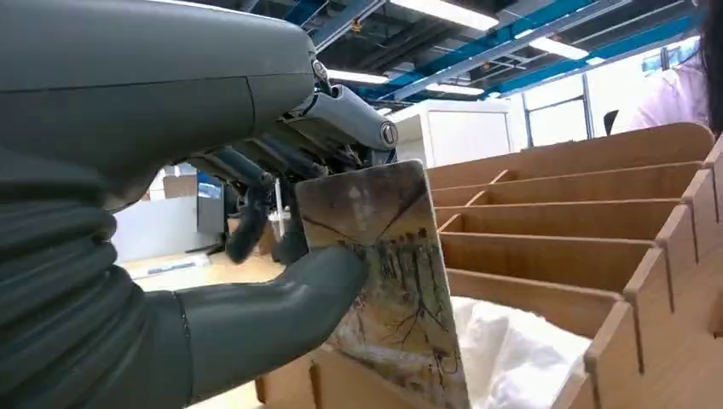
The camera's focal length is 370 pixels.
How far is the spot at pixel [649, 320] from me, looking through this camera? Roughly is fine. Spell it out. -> four inches
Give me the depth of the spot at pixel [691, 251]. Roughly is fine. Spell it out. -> five inches
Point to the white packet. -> [520, 358]
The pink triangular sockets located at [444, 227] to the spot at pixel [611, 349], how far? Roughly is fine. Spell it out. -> can't see any pink triangular sockets
